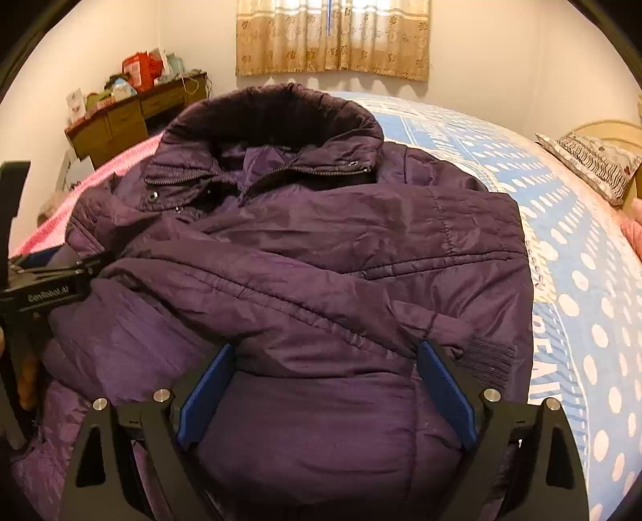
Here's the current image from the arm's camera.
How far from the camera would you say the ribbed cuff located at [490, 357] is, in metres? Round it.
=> 0.09
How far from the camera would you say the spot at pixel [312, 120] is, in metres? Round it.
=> 0.21
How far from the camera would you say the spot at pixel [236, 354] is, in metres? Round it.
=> 0.10
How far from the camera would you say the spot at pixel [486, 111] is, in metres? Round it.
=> 1.20
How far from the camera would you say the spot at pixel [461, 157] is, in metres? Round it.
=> 0.30
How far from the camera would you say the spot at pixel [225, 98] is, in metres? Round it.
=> 0.19
